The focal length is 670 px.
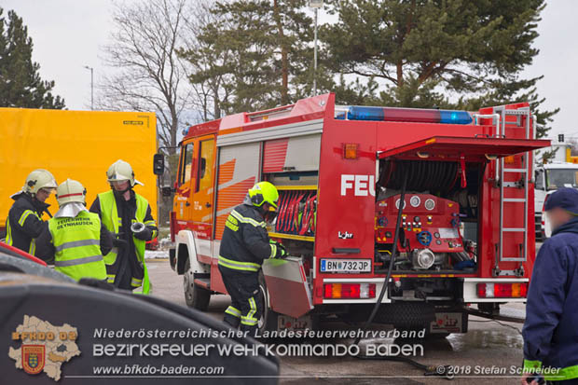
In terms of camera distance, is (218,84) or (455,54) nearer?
(455,54)

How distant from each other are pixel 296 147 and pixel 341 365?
7.73ft

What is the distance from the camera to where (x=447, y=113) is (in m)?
7.42

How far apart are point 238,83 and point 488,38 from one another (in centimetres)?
1166

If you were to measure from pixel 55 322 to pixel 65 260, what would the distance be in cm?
386

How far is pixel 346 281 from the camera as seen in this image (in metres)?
6.68

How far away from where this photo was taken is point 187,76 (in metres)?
33.2

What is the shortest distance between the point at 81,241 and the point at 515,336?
5967 millimetres

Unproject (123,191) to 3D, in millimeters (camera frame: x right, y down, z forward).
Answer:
(-1600, -9, 6516)

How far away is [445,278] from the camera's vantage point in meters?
7.27

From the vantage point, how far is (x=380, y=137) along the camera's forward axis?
269 inches

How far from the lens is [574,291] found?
356 cm

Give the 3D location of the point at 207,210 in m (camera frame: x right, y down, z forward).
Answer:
(-1.15, 0.25, 9.52)

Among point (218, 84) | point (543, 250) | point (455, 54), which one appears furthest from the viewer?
point (218, 84)

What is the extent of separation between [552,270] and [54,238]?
388 centimetres

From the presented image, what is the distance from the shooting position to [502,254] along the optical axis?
7094 millimetres

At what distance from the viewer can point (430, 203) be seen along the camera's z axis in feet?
23.9

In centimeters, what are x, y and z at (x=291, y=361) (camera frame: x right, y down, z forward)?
(3, 185, 738)

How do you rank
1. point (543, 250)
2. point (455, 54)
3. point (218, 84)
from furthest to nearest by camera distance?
1. point (218, 84)
2. point (455, 54)
3. point (543, 250)

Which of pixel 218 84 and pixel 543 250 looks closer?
pixel 543 250

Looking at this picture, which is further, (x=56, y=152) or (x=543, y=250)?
(x=56, y=152)

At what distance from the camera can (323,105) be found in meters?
6.76

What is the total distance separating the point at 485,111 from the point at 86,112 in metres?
7.59
